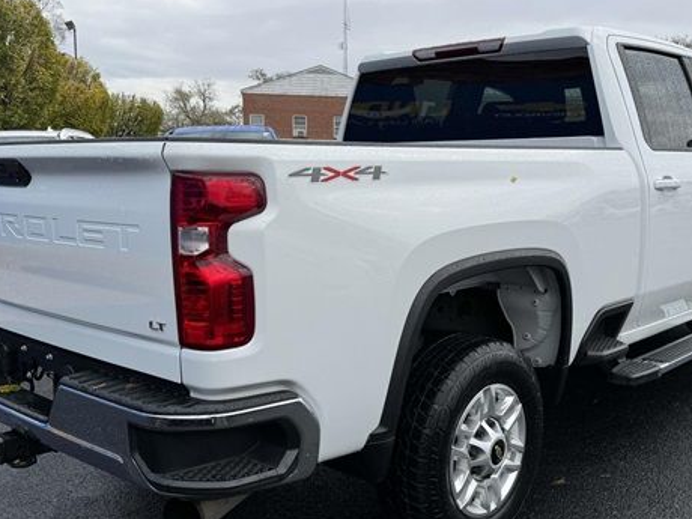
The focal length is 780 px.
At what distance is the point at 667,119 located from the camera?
13.3ft

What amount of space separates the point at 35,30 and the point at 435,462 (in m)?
19.0

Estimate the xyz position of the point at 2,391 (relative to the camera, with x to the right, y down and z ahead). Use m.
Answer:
(-1.26, 0.49, 2.91)

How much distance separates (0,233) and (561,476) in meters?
2.72

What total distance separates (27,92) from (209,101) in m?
47.2

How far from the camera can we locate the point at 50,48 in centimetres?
2028

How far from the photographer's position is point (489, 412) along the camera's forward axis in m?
2.98

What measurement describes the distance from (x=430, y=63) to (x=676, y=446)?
97.7 inches

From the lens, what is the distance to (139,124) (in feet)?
130

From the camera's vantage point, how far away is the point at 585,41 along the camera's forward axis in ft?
12.1

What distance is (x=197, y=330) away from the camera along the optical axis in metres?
2.17

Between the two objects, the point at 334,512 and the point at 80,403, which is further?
the point at 334,512

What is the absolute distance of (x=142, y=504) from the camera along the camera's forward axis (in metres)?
3.58

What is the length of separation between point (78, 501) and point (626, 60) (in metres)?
3.37

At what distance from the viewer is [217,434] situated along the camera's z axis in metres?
2.20

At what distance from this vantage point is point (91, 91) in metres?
29.6

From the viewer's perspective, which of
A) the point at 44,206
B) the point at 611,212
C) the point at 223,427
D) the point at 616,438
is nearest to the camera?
the point at 223,427

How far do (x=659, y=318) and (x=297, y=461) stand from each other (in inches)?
101

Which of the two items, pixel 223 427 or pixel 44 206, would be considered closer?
pixel 223 427

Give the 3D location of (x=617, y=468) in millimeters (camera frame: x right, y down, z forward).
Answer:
(1355, 1043, 3809)

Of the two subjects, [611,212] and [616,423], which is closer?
[611,212]

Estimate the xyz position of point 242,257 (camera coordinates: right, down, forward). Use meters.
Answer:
(-0.28, 0.00, 2.15)

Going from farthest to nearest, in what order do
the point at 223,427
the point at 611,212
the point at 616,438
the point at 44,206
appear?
1. the point at 616,438
2. the point at 611,212
3. the point at 44,206
4. the point at 223,427
